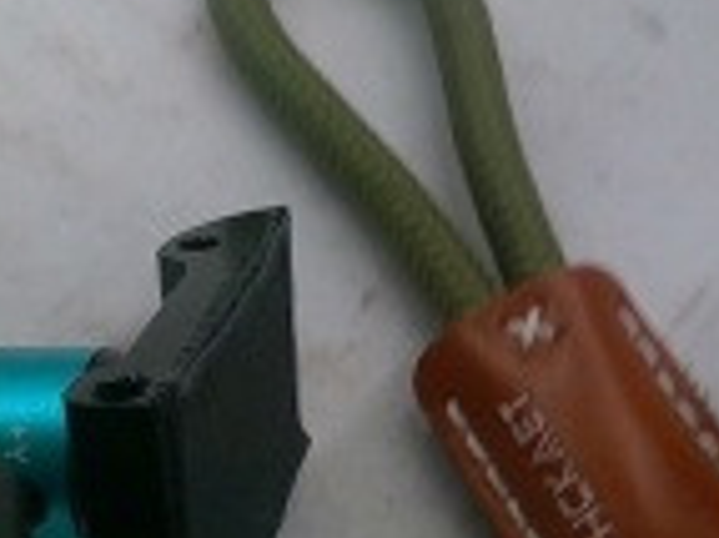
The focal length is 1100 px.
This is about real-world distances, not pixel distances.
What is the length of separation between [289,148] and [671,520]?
0.063 m

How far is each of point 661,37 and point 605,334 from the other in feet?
0.196

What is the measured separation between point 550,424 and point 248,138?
52 mm

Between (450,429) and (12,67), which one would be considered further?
(12,67)

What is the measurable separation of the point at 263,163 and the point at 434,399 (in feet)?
0.125

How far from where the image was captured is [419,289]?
0.123 metres

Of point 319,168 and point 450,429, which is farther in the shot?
point 319,168

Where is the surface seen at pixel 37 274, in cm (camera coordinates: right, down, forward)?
(-3.4, 0.1, 12.0)

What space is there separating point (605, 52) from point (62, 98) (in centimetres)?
6.9

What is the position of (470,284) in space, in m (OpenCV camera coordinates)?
(0.013, 0.002, 0.121)

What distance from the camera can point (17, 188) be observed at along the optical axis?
0.125 meters

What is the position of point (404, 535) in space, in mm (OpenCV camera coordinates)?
(5, 27, 109)

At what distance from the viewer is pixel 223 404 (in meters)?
0.078

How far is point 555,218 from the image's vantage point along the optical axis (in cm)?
13.0

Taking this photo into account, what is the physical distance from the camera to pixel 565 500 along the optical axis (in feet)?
0.326

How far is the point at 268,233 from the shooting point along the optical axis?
9.3 cm

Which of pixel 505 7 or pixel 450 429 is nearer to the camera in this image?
pixel 450 429

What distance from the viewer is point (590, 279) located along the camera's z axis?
10.8cm

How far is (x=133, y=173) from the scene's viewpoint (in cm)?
12.7

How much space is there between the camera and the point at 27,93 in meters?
0.131
